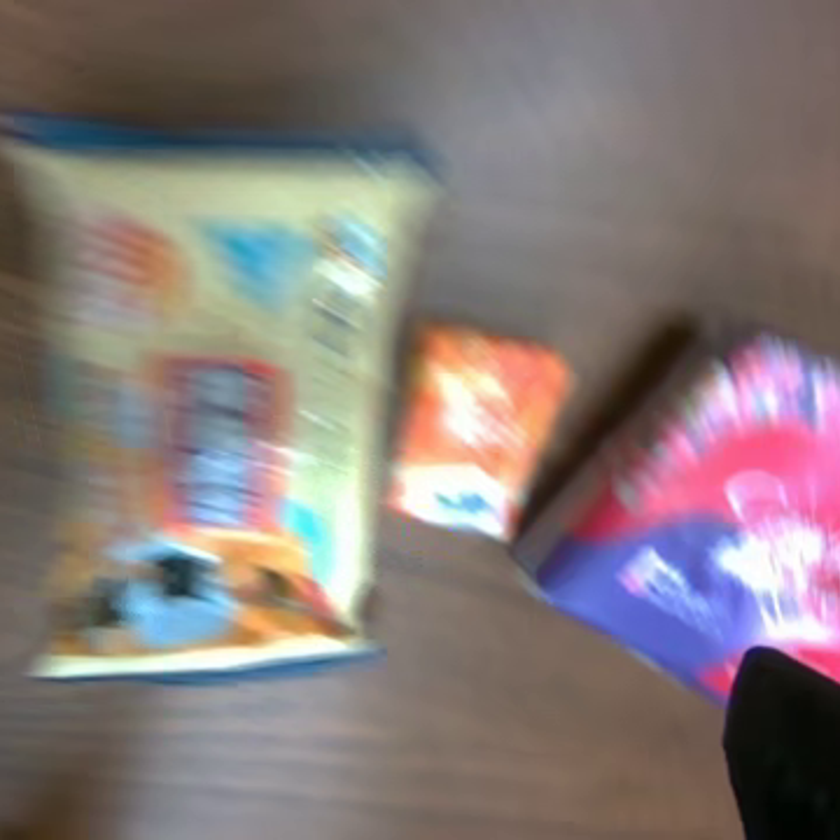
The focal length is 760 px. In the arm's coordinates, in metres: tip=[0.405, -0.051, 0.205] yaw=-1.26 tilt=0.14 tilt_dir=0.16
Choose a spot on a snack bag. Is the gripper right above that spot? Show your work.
Snack bag: at (227, 241)
Spot straight below the gripper: (303, 361)
Error right in the image ≈ -0.025 m
Error up in the image ≈ 0.040 m
Image right, in the arm's axes = (cos(yaw), sin(yaw)) = (cos(-1.26), sin(-1.26)) = (0.306, -0.952)
Image up, in the arm's axes = (-sin(yaw), cos(yaw)) = (0.952, 0.306)
Move = error right × image right + error up × image up = -0.025 × (0.306, -0.952) + 0.040 × (0.952, 0.306) = (0.030, 0.036) m
Goal = tip + move = (0.405, -0.051) + (0.030, 0.036) = (0.435, -0.015) m
Length of the move = √(0.030² + 0.036²) = 0.047 m
Lined up (within 0.02 m)? 0.047 ≥ 0.02, so no
